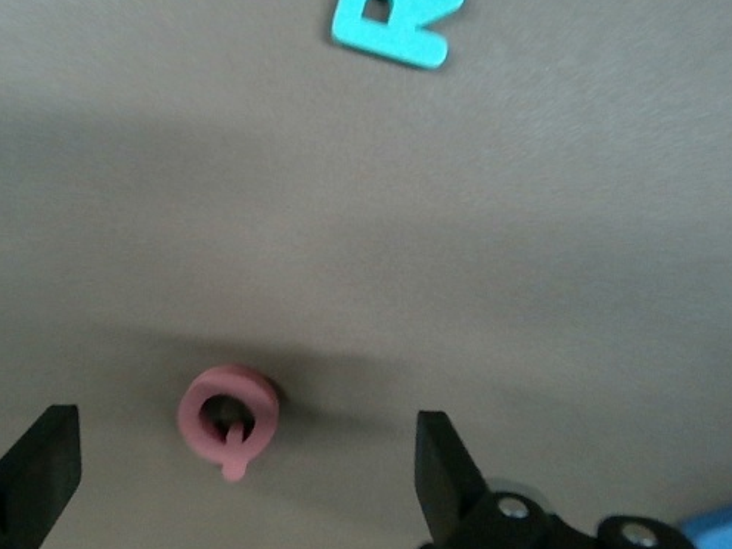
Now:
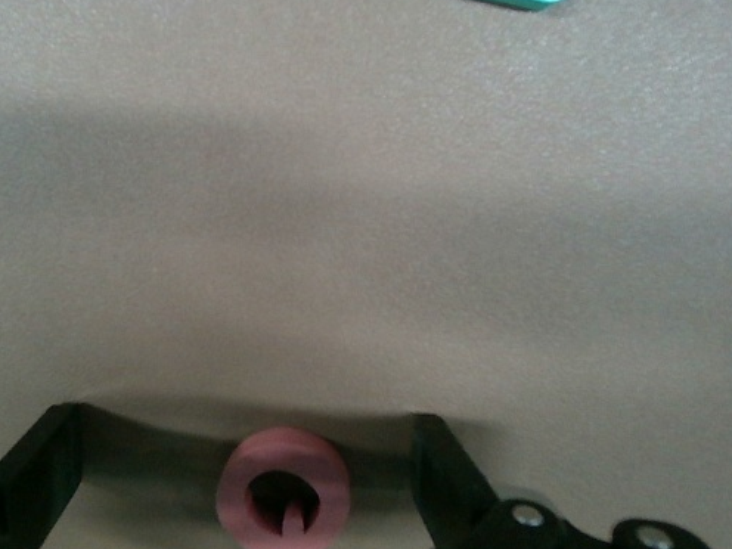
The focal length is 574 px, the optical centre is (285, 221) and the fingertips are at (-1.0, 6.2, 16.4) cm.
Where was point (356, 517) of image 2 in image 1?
[282, 431]
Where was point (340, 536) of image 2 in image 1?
[269, 446]
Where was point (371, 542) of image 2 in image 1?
[294, 452]
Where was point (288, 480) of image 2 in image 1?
[233, 402]
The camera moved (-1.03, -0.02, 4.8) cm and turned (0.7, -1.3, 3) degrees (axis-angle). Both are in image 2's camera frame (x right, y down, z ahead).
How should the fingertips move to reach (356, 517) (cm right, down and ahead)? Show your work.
Same point in image 1: (282, 431)
Lens distortion: small
Without the rotation = (282, 431) rotated by (-0.7, 1.3, -3) degrees = (306, 439)
Parallax in y = 439 - 517 = -78 px
Pixels from centre = 439 - 221 = 218 px
Depth = (focal length * move down - pixels from centre * move ahead) / parallax = (574 * (-0.02) - 218 * 4.8) / (-78) = (-11.48 - 1046.4) / (-78) = -1057.88 / (-78) = 13.6 cm
Right of the camera = (x - centre x) * depth / focal length = (356 - 285) * 13.6 / 574 = 1.7 cm
Down from the camera = (y - centre y) * depth / focal length = (517 - 221) * 13.6 / 574 = 7.0 cm
Offset = (right, down, depth) - fingertips = (1.7, 7.0, 13.6) - (-1.0, 6.2, 16.4) = (2.7, 0.8, -2.8) cm
Between the fingers? maybe
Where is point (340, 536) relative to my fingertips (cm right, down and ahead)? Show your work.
Same point in image 1: (269, 446)
Lens distortion: small
Without the rotation = (269, 446) rotated by (-0.7, 1.3, -3) degrees = (294, 454)
Parallax in y = 454 - 536 = -82 px
Pixels from centre = 454 - 221 = 233 px
Depth = (focal length * move down - pixels from centre * move ahead) / parallax = (574 * (-0.02) - 233 * 4.8) / (-82) = (-11.48 - 1118.4) / (-82) = -1129.88 / (-82) = 13.8 cm
Right of the camera = (x - centre x) * depth / focal length = (340 - 285) * 13.8 / 574 = 1.3 cm
Down from the camera = (y - centre y) * depth / focal length = (536 - 221) * 13.8 / 574 = 7.6 cm
Offset = (right, down, depth) - fingertips = (1.3, 7.6, 13.8) - (-1.0, 6.2, 16.4) = (2.3, 1.4, -2.6) cm
Between the fingers? maybe
